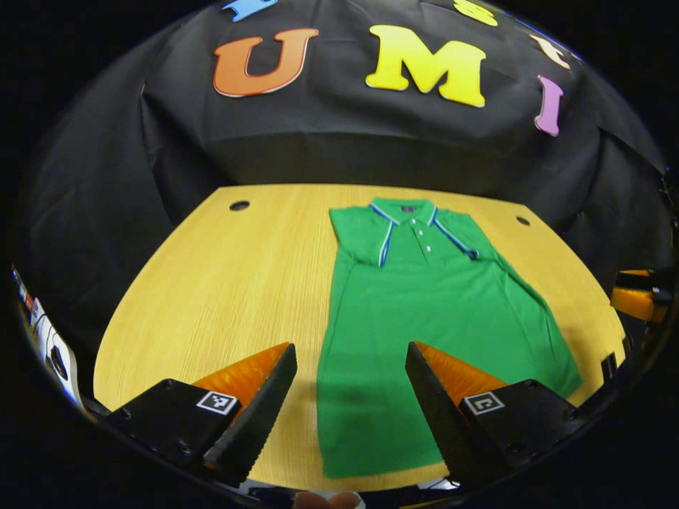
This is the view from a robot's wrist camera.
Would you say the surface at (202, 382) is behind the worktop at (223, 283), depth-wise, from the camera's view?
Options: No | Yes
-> No
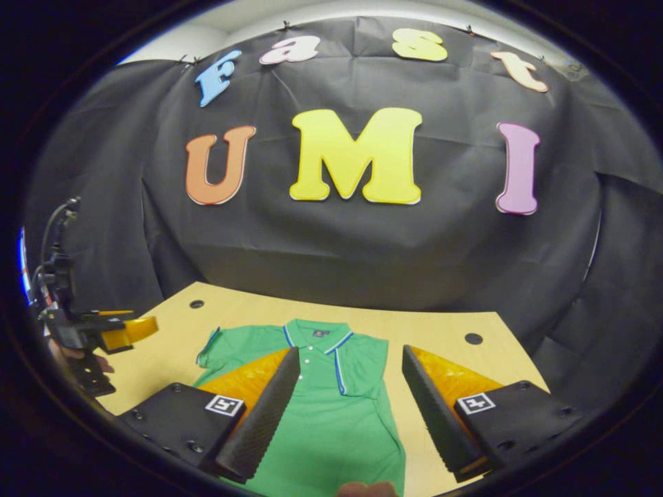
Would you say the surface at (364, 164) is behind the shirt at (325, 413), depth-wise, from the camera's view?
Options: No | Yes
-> Yes
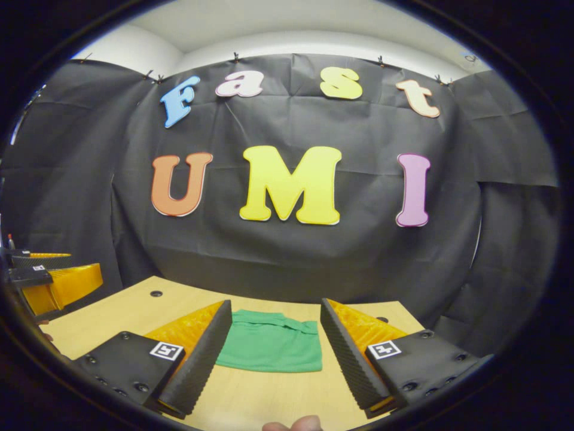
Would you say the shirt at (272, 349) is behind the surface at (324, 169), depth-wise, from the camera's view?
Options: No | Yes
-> No
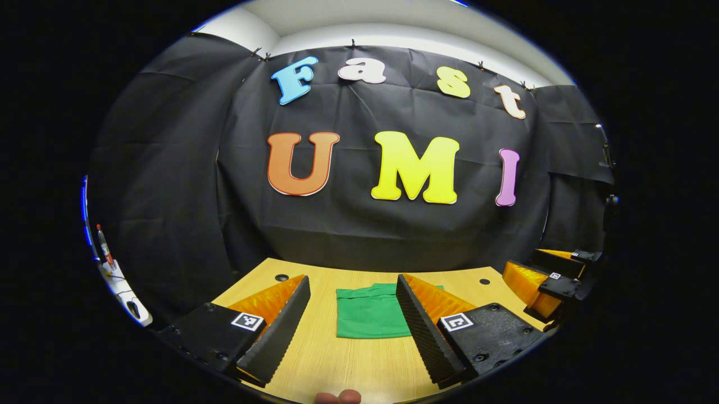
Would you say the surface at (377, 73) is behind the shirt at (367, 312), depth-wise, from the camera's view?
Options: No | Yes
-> Yes
